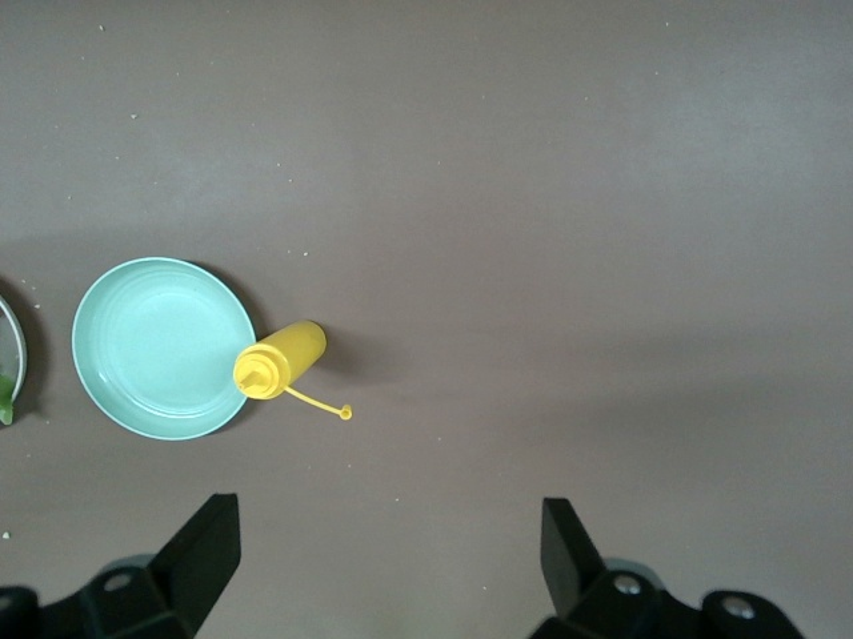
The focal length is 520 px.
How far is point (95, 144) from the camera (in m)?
0.532
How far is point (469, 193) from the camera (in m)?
0.530
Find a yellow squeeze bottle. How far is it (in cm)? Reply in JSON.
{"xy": [273, 362], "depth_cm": 41.4}
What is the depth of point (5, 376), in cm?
56.0
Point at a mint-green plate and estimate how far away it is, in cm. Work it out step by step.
Pixel: (161, 333)
Edge pixels: (146, 436), (176, 260)
Span in the image = sqrt((176 - 146)**2 + (436 - 260)**2) = 179 px
Real span ~ 19.7 cm
Distance from the camera = focal length * real span / span in the image = 520 * 19.7 / 179 = 57.2 cm
